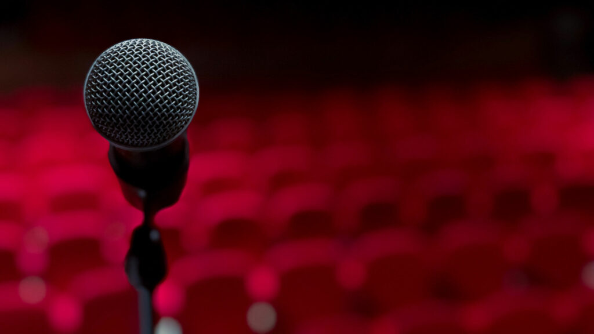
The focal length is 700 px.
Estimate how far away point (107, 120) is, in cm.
30.6
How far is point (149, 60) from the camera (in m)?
0.321
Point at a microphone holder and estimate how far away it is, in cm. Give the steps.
Position in the image: (149, 198)
Edge pixels: (142, 332), (155, 150)
Size in pixels = √((155 - 142)² + (332 - 150)²) = 182 px
Physical size ≈ 8.6 cm
Depth = focal length × physical size / size in pixels = 700 × 8.6 / 182 = 33.1 cm
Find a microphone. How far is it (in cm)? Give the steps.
Position in the image: (145, 119)
Edge pixels: (134, 40), (155, 211)
Size in pixels = √((155 - 134)² + (211 - 40)²) = 172 px
Physical size ≈ 7.8 cm
Depth = focal length × physical size / size in pixels = 700 × 7.8 / 172 = 31.7 cm
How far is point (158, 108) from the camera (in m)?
0.307
